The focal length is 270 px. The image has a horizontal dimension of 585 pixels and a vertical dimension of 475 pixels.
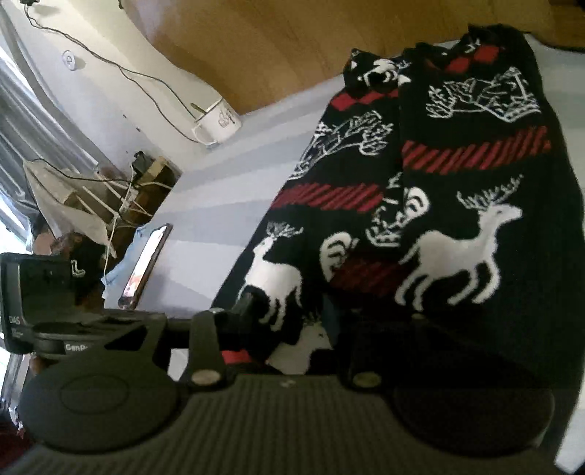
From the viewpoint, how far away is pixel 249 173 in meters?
0.40

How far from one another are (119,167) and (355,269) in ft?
3.55

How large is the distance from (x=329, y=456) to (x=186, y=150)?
834 mm

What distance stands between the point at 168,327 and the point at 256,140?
1.449 feet

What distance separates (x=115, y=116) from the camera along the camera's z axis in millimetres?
655

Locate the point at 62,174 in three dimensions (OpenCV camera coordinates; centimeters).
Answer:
(-66.7, -19.6, 58.5)

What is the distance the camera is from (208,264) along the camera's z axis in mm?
309

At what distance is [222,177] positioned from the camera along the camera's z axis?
45.5 cm

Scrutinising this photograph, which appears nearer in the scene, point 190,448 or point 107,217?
point 190,448

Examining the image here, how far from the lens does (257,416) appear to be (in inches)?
1.80

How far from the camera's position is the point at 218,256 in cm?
30.5

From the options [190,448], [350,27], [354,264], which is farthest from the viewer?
[350,27]

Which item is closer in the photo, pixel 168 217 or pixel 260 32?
pixel 260 32

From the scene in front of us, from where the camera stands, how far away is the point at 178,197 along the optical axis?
55.6cm

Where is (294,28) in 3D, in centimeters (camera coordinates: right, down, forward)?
(1.1, -37.8, 37.8)

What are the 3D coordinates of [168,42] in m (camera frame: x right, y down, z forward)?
(-0.284, -0.468, 0.472)

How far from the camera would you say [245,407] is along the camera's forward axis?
0.05 m

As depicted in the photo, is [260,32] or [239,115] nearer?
[260,32]

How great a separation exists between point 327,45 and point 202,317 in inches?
19.07

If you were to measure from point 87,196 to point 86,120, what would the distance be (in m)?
0.36

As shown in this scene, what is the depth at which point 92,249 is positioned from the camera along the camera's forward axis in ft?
1.95

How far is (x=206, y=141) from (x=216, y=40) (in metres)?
0.25

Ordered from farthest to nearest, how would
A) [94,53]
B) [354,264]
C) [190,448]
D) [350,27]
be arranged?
[94,53] > [350,27] > [354,264] > [190,448]
